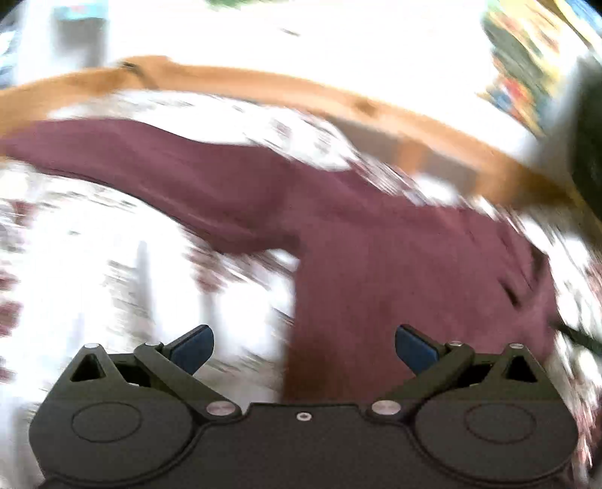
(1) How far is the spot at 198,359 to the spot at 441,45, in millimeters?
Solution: 605 mm
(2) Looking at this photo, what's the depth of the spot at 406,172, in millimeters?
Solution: 473 mm
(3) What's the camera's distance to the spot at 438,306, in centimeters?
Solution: 29.9 cm
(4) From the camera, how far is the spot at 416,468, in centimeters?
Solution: 3.9 cm
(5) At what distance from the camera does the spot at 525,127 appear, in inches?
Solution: 17.0 in
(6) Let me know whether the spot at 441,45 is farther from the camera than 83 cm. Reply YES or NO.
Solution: NO
